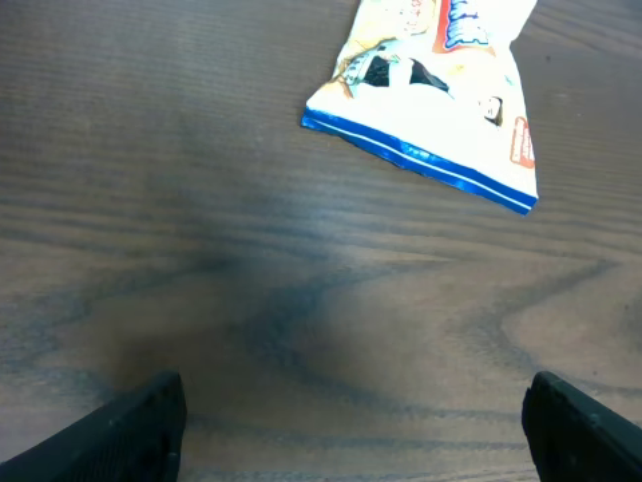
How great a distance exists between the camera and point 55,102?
209 millimetres

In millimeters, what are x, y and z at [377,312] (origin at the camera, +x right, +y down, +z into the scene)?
(27, 34, 203)

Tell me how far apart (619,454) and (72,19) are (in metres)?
0.28

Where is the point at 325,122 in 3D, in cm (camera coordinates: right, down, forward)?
(0.3, -6.2, 22.7)

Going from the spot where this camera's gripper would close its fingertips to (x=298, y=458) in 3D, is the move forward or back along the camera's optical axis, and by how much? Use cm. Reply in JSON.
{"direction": "forward", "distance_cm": 7.8}

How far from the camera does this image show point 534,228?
9.58 inches

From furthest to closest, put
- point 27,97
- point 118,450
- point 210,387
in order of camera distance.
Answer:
point 27,97 → point 210,387 → point 118,450

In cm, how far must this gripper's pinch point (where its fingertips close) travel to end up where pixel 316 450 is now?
9.5

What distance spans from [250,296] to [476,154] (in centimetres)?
13.8

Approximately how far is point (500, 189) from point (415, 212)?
0.05 metres

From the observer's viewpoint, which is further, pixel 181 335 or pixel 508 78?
pixel 508 78

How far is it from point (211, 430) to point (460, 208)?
0.17 m

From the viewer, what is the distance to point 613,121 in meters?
0.30

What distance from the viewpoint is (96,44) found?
226 mm

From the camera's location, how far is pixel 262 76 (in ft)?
0.79

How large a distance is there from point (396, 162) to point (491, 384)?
124 millimetres

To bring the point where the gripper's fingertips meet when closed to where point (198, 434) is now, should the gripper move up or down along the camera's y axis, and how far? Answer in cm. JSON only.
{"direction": "down", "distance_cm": 4.0}

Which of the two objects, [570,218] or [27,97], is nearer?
[27,97]

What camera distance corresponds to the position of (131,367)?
17.3 centimetres

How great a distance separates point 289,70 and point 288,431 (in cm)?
18.8

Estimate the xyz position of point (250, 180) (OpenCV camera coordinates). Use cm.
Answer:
(-3.4, -3.0, 21.5)

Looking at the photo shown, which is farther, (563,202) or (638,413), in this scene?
(563,202)

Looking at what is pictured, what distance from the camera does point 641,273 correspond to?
0.815 ft

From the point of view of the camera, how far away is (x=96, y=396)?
0.17 metres

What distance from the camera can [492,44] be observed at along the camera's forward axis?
243mm

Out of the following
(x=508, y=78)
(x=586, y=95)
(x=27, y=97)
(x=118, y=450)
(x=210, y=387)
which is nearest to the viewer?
(x=118, y=450)

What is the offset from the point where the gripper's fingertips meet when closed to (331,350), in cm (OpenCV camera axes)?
(-0.1, 1.4, 9.7)
